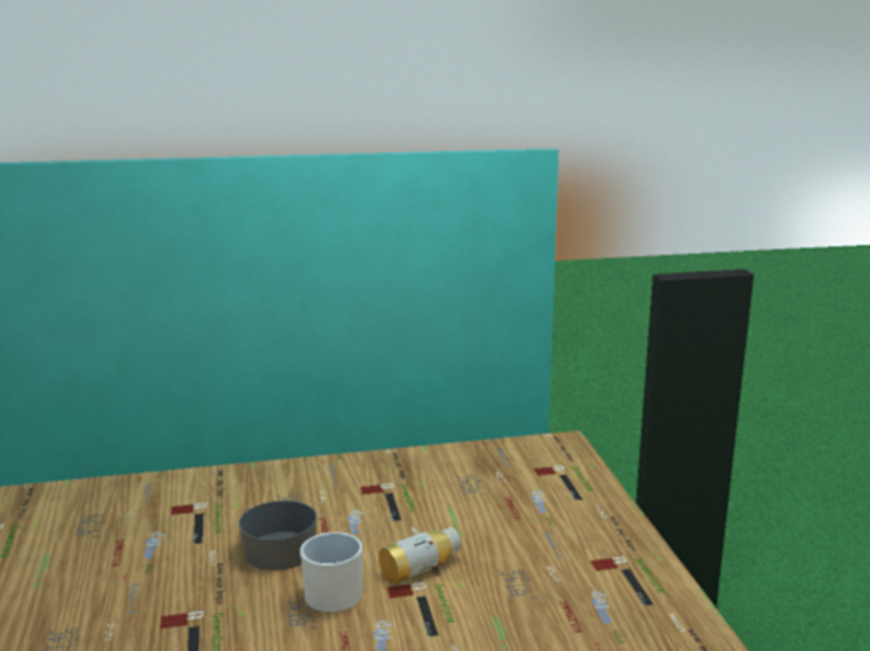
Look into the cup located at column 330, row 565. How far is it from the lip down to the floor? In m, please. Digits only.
0.052
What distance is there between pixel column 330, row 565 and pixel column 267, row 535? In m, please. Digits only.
0.193
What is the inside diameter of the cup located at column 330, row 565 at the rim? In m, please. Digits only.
0.062
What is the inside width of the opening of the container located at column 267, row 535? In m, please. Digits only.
0.088
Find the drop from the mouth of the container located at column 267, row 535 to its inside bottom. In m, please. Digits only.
0.041
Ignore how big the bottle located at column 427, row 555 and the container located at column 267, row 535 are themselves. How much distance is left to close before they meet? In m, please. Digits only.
0.086
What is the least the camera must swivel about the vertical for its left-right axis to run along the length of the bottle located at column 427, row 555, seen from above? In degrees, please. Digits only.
35
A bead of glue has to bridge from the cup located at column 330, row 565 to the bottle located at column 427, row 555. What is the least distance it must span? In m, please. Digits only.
0.030
